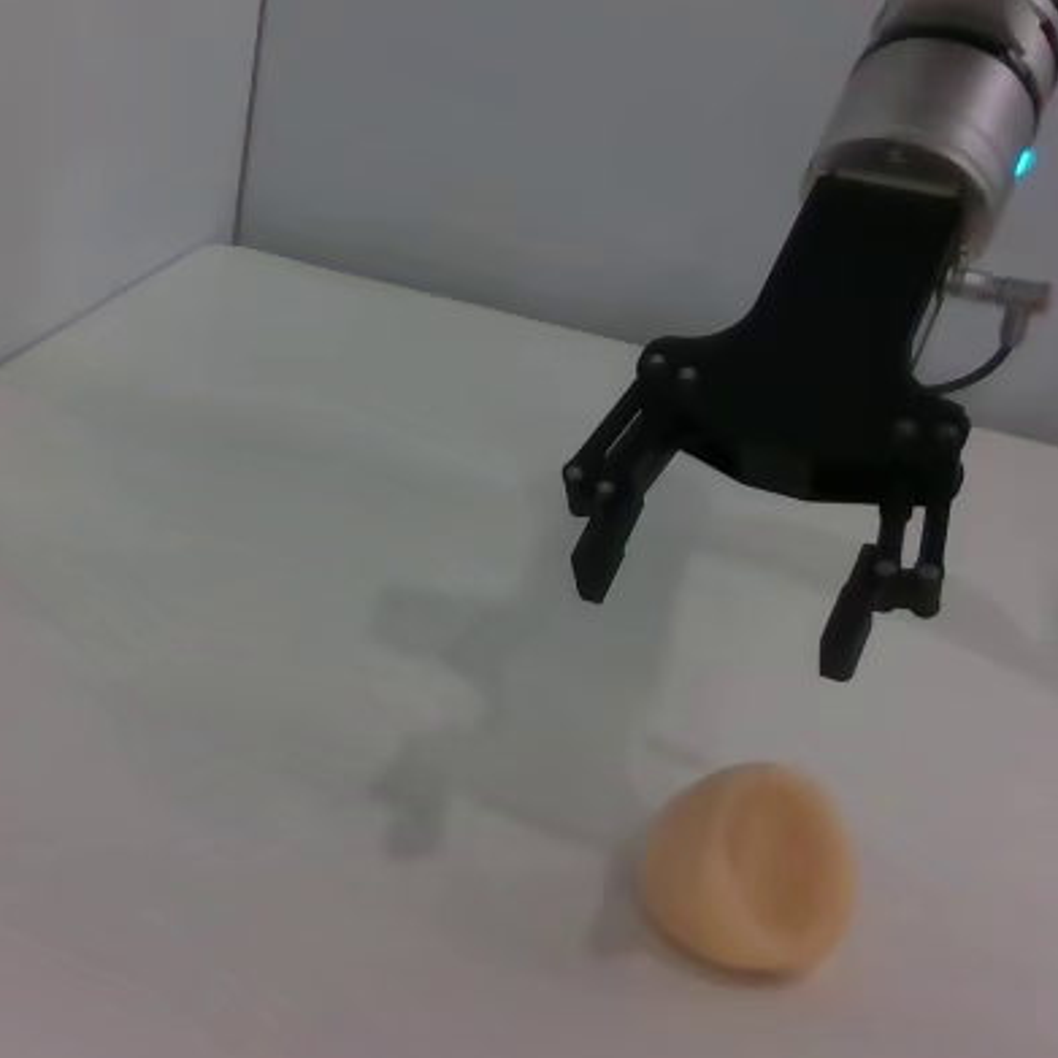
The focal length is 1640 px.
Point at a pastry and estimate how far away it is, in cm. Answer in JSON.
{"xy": [750, 867], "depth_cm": 44.5}
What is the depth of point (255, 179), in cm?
92.3
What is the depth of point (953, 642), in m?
0.643
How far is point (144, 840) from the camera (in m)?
0.458
